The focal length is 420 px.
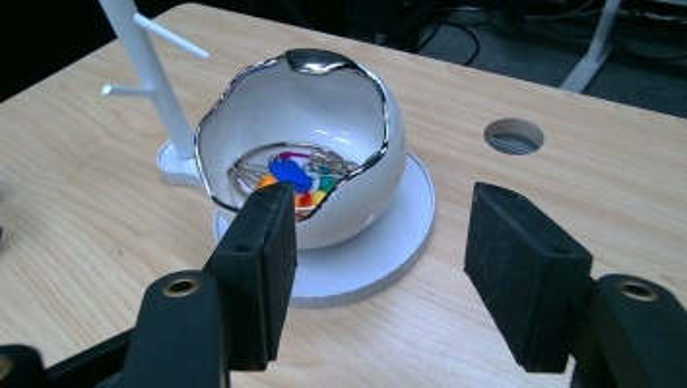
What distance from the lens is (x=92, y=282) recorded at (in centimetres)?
31.7

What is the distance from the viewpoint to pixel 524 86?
414 millimetres

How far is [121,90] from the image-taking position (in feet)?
0.961

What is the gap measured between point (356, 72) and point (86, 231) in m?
0.264

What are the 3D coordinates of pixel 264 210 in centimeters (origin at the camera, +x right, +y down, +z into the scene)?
(-1.7, 0.4, 9.0)

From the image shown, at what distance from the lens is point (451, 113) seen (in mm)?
399

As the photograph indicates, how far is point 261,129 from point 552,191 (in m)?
0.229

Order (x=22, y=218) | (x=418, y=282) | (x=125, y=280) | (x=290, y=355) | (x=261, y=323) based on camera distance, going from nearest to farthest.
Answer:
(x=261, y=323)
(x=290, y=355)
(x=418, y=282)
(x=125, y=280)
(x=22, y=218)

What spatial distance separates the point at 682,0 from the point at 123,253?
66.35 inches

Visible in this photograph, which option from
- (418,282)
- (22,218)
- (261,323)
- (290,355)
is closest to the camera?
(261,323)

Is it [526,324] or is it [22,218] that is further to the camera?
[22,218]

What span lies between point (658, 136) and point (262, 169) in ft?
1.069

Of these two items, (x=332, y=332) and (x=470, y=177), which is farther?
(x=470, y=177)

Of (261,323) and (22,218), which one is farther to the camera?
(22,218)

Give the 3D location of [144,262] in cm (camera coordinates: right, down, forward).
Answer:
(-15.2, 5.3, 32.3)

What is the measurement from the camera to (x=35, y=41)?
0.991 m

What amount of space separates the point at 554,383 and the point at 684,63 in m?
1.744

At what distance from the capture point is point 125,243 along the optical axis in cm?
33.9

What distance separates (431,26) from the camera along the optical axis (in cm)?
184.3

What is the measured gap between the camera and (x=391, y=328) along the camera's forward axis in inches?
10.32

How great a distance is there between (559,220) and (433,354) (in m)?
0.139

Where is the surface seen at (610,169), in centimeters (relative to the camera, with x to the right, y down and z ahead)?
(21.0, -1.9, 32.8)

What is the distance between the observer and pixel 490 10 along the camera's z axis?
1867 mm
